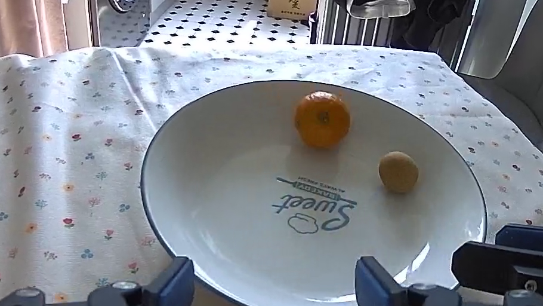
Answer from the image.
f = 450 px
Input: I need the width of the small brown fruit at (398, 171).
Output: roughly 2.8 centimeters
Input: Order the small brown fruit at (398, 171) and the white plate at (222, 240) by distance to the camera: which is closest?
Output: The white plate is closer.
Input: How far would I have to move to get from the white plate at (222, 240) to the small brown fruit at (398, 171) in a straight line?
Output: Approximately 12.6 centimeters.
